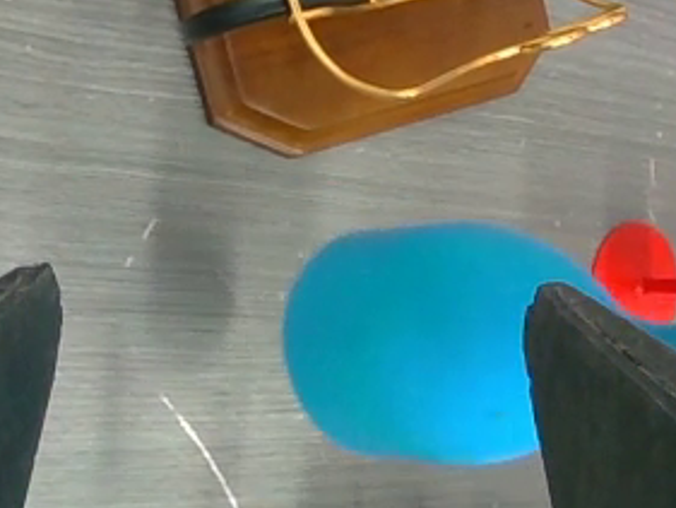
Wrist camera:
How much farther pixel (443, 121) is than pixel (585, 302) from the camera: 14.6 inches.
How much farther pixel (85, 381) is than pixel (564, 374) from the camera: 10.8 inches.
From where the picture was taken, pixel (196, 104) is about 16.9 inches away.
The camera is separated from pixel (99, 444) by 16.1 inches.
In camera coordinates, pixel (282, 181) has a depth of 17.9 inches.
